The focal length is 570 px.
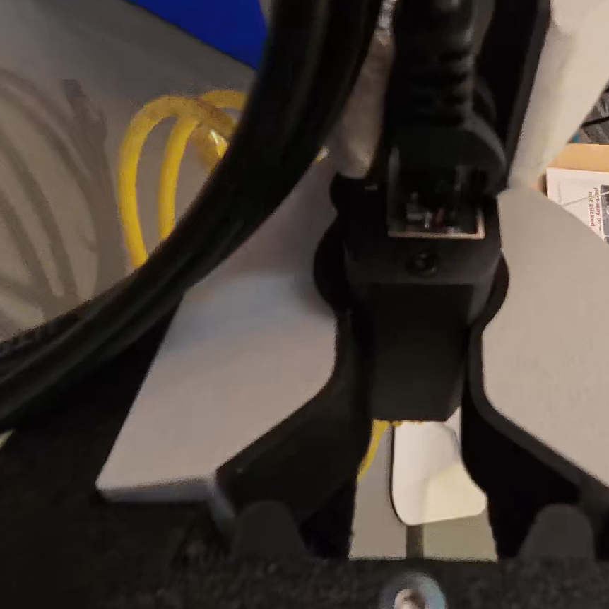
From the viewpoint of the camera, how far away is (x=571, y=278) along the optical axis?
0.09 meters

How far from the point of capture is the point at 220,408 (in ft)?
0.25

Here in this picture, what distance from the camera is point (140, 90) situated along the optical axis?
310mm

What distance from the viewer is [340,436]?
7.5cm

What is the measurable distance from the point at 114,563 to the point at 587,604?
45mm

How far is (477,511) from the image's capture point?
53.2 centimetres

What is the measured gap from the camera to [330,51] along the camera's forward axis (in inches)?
2.18

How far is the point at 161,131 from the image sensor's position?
1.021 ft

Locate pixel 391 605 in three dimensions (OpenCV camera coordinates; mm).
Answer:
(9, 26, 54)

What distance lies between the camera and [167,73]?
32.2cm

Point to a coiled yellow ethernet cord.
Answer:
[174,159]

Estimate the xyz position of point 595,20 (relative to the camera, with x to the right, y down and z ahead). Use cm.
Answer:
(3.9, -3.8, 6.5)
